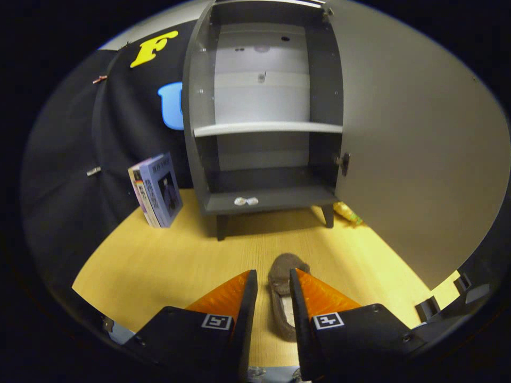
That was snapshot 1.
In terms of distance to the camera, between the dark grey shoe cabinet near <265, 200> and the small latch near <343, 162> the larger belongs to the dark grey shoe cabinet.
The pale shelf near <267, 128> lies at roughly 317 mm from the camera.
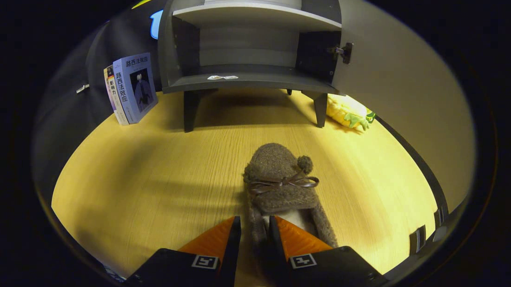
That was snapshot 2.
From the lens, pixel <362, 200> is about 195 mm away.
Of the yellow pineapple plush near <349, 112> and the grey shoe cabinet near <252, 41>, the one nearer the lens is the yellow pineapple plush.
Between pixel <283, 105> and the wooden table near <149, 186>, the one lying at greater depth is pixel <283, 105>.
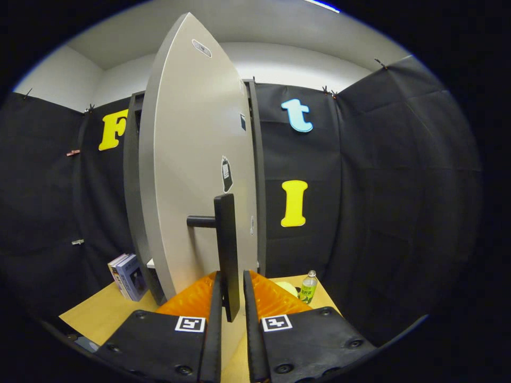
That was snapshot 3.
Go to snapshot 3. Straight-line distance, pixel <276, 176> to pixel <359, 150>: 602 mm.
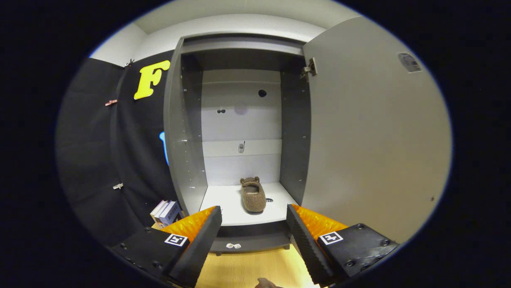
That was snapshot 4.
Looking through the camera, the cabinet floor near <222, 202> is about 431 mm away.
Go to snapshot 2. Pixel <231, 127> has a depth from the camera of 331 mm.
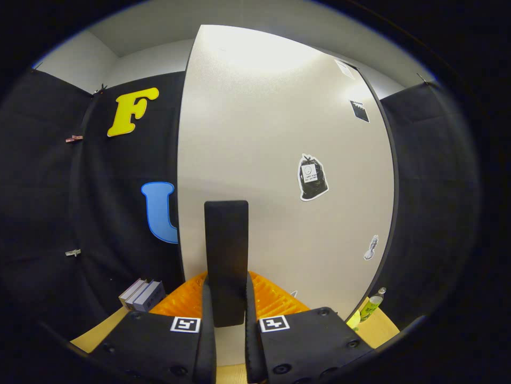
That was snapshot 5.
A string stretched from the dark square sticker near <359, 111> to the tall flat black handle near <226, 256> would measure 321 mm.
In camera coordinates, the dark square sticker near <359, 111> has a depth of 234 mm.
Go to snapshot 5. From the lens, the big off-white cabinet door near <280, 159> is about 194 mm away.
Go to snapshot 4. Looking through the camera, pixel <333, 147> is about 254 mm away.
